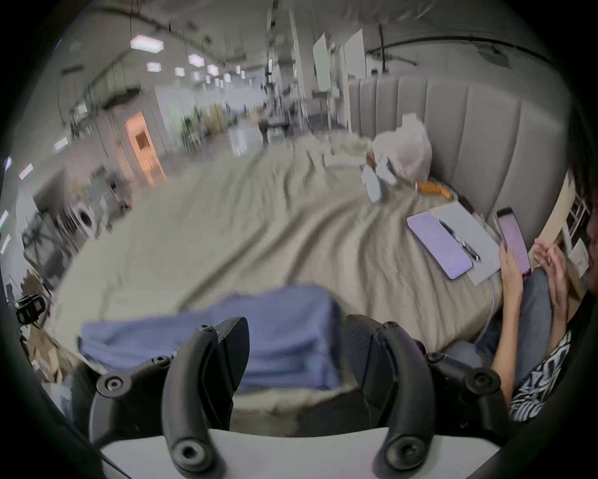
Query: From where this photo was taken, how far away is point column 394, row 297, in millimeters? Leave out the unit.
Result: 243
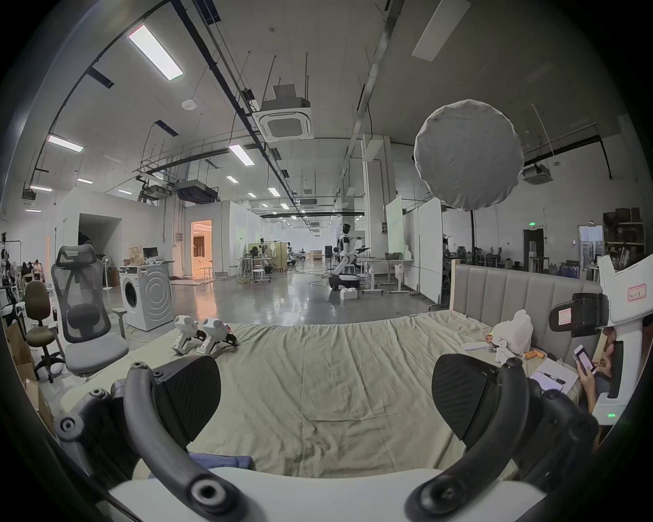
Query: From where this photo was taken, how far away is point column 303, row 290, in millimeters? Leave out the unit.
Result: 4685
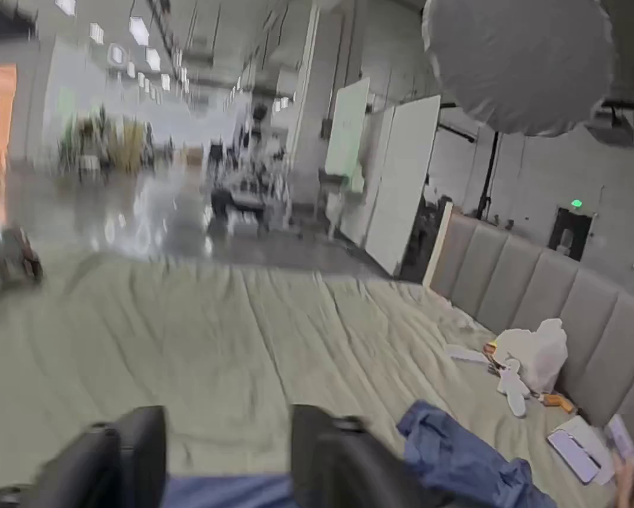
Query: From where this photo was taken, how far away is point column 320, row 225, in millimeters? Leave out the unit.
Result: 5113
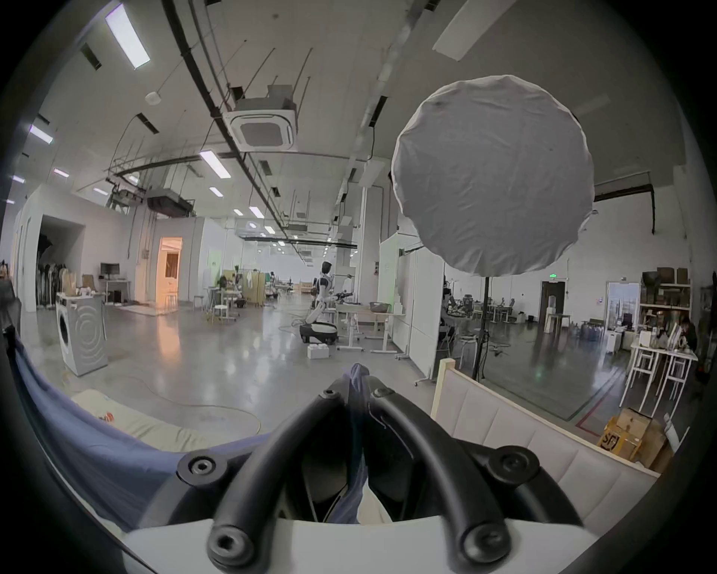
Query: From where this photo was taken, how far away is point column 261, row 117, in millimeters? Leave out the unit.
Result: 2000
